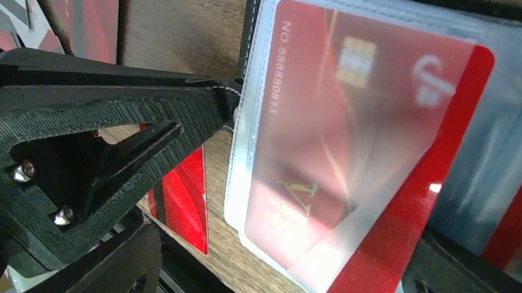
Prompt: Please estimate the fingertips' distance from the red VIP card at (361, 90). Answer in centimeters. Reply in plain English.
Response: The gap between the jaw tips and the red VIP card at (361, 90) is about 4.8 cm.

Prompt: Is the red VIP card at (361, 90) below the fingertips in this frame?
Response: No.

